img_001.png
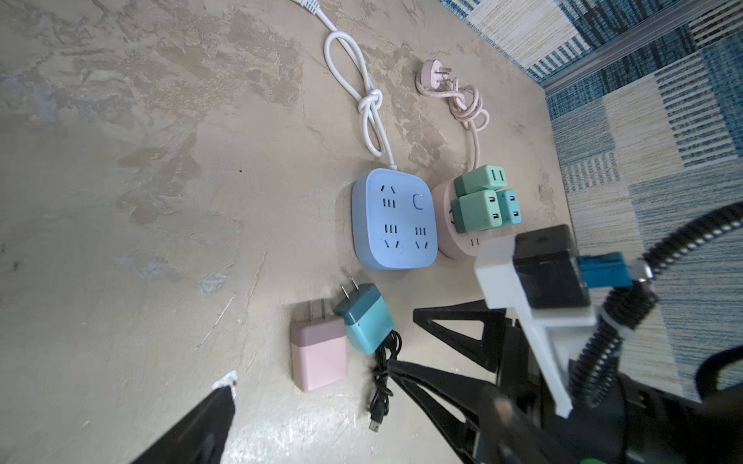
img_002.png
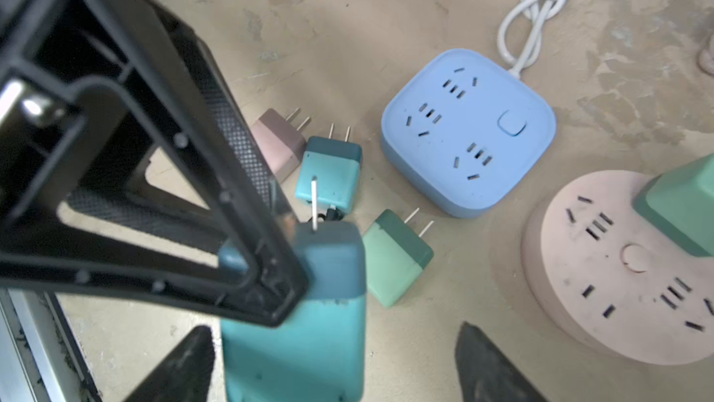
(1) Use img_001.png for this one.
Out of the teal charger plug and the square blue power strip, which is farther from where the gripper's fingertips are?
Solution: the square blue power strip
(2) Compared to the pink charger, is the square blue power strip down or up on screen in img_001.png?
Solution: up
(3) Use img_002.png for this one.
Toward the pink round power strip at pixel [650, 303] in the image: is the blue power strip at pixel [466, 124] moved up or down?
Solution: down
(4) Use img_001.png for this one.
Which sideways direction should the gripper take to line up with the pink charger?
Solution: left
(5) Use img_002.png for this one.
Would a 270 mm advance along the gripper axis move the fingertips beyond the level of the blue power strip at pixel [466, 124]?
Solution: yes
